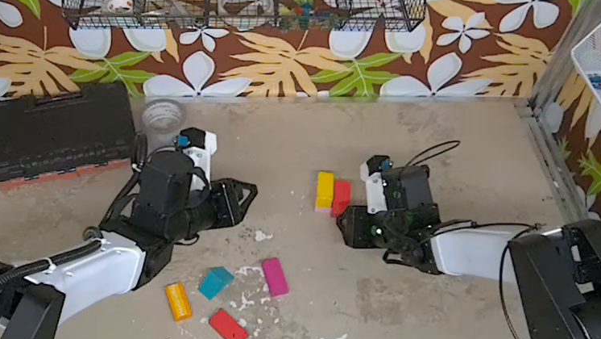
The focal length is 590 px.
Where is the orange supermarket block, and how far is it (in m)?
(181, 307), 0.928 m
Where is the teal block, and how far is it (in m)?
(217, 278), 0.952 m
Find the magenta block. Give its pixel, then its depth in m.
(278, 286), 0.963 m
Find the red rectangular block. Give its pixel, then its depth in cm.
(220, 321), 93.1 cm
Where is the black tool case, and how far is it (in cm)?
(51, 134), 112.0 cm
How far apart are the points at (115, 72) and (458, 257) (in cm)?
78.2
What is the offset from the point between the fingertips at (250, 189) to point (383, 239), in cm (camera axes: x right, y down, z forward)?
19.9, 7.4, -2.1
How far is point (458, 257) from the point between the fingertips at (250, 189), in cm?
32.5
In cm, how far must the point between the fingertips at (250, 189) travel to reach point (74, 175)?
36.2
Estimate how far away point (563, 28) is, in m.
1.132
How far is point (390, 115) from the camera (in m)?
1.222
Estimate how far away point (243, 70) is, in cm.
122.3
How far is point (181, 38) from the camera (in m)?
1.156
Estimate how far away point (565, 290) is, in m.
0.530
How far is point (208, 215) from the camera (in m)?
0.810
